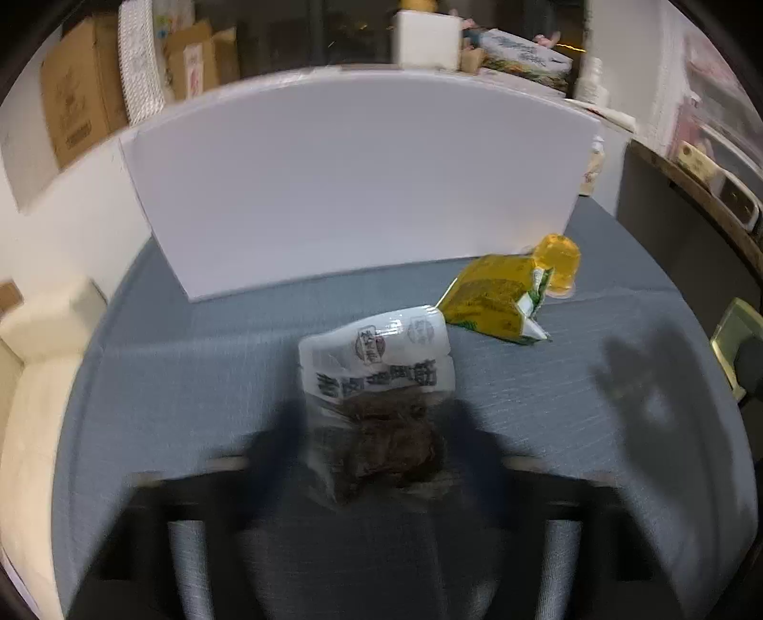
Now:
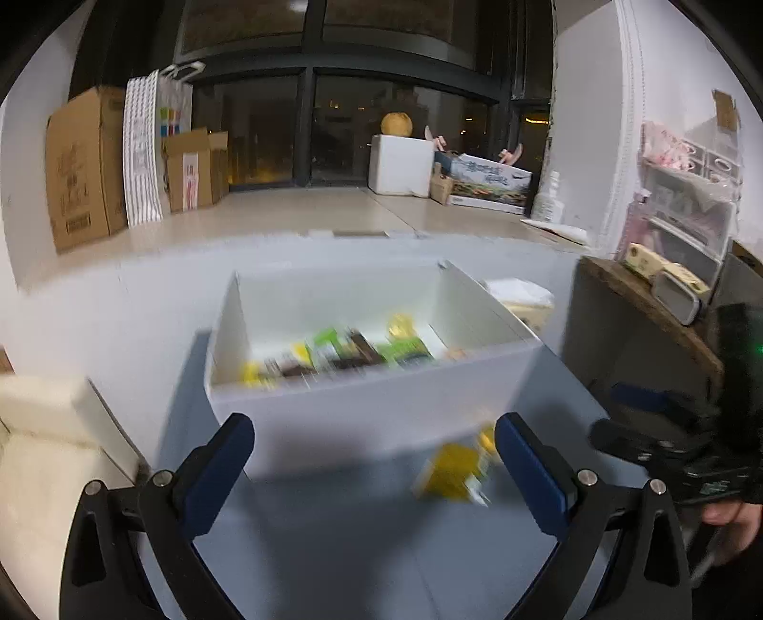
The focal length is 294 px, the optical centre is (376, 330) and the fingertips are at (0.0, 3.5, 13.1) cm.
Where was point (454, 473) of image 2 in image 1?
[493, 285]
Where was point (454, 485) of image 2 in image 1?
[498, 302]
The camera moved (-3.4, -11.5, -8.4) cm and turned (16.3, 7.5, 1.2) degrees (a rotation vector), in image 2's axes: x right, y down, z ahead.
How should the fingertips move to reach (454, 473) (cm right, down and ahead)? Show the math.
Same point in image 1: (493, 285)
Lens distortion: too large to triangulate
Estimated depth ≈ 23.8 cm
Right of the camera ≈ 7.1 cm
Down from the camera ≈ 13.1 cm
From the fingertips = (right, down, depth) - fingertips = (7.1, 13.1, 23.8) - (0.0, 3.5, 13.1) = (7.1, 9.6, 10.7) cm
Between the fingers? no
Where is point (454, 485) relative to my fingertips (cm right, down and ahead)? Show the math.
Same point in image 1: (498, 302)
Lens distortion: too large to triangulate
Estimated depth ≈ 23.1 cm
Right of the camera ≈ 7.1 cm
Down from the camera ≈ 14.0 cm
From the fingertips = (right, down, depth) - fingertips = (7.1, 14.0, 23.1) - (0.0, 3.5, 13.1) = (7.1, 10.5, 10.0) cm
Between the fingers? no
